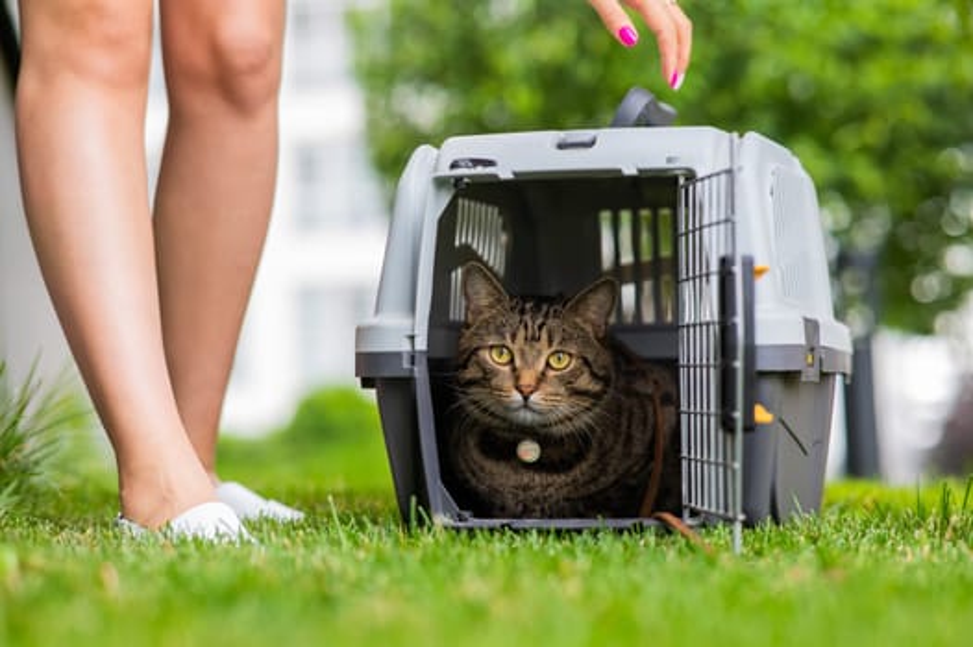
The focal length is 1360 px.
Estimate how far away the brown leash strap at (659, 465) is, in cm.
227.3
